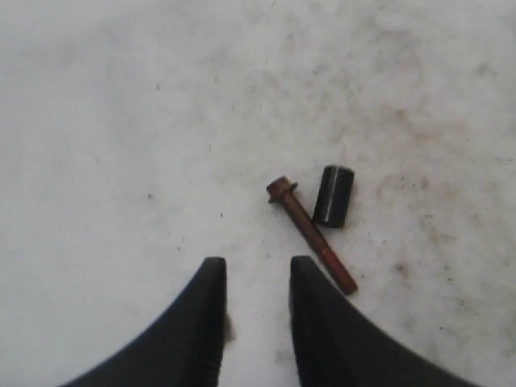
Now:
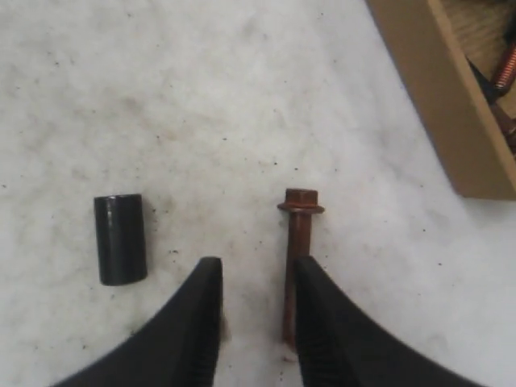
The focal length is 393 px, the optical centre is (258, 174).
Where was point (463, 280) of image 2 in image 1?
out of view
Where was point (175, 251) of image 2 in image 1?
[429, 218]
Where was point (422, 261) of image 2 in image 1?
out of view
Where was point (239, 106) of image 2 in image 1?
[477, 118]
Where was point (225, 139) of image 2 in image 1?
[466, 140]
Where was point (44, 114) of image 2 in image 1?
[342, 121]
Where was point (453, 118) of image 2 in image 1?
out of view
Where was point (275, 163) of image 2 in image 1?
[509, 159]
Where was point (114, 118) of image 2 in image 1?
[386, 124]
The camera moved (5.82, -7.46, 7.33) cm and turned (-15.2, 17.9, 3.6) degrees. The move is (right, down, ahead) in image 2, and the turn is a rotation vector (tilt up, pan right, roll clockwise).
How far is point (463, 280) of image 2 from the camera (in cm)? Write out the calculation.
In image 1: out of view, so can't triangulate
Estimated depth ~ 19.5 cm
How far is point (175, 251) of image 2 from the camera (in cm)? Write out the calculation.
In image 1: (429, 218)
Lens distortion: small
With the camera's turn undone = (429, 218) rotated by (15.2, -17.9, -3.6) degrees = (296, 107)
Disparity in y = 107 - 251 = -144 px
Pixels from centre = 107 - 174 = -67 px
Depth = (focal length * move down - pixels from centre * move ahead) / disparity = (393 * (-7.46) - (-67) * 7.33) / (-144) = (-2931.78 - (-491.11)) / (-144) = -2440.67 / (-144) = 16.9 cm
